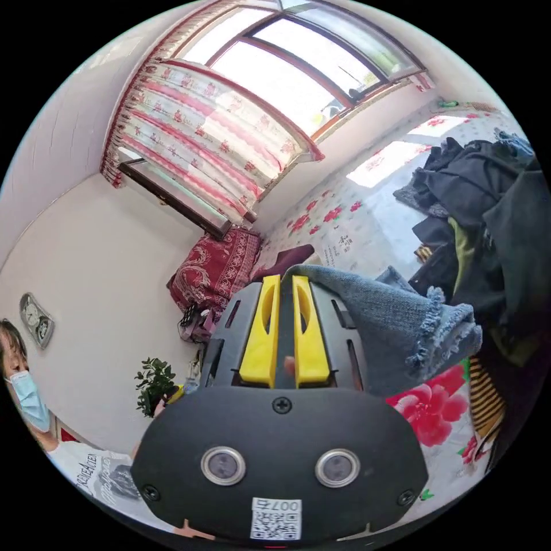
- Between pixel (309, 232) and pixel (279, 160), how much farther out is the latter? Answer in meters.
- Roughly 0.25 m
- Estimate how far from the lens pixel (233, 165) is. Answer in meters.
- Roughly 1.41 m
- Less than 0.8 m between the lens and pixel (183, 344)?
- No
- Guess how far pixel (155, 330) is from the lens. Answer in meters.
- Roughly 1.24 m
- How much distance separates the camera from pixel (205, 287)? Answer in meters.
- Roughly 1.23 m
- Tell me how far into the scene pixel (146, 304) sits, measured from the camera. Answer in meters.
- Roughly 1.28 m
